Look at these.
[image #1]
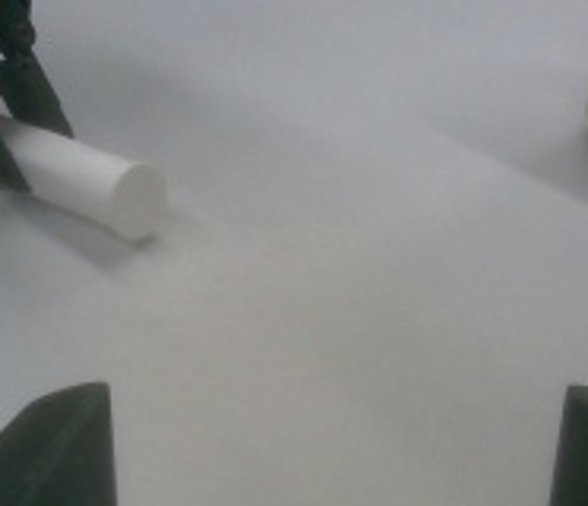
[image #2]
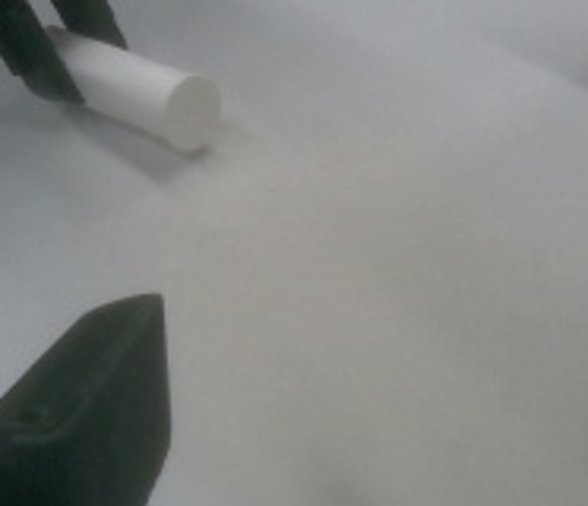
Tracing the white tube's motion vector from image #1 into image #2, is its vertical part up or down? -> up
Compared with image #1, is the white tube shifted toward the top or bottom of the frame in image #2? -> top
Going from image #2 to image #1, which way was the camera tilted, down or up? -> up
